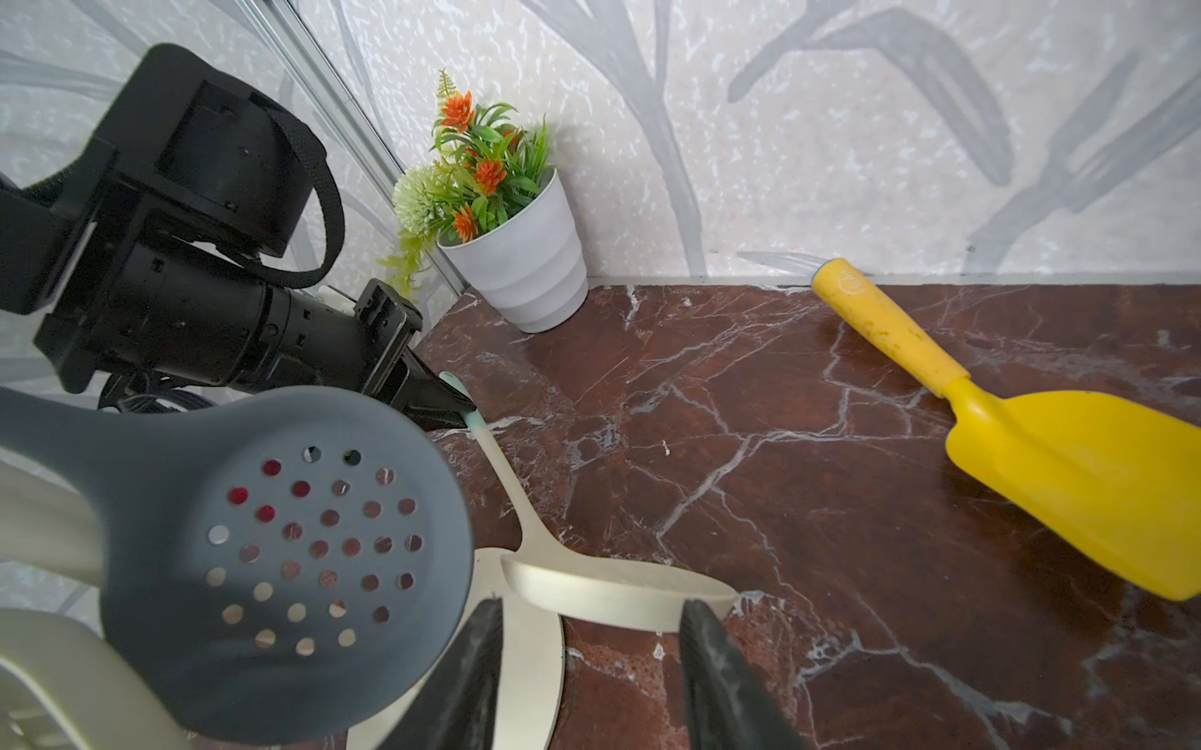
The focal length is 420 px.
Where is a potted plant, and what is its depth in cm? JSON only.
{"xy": [481, 201], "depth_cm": 34.1}
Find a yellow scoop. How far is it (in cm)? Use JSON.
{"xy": [1069, 467], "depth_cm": 17.4}
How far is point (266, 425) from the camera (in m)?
0.136
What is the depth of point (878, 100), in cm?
25.4
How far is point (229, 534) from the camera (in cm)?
13.7
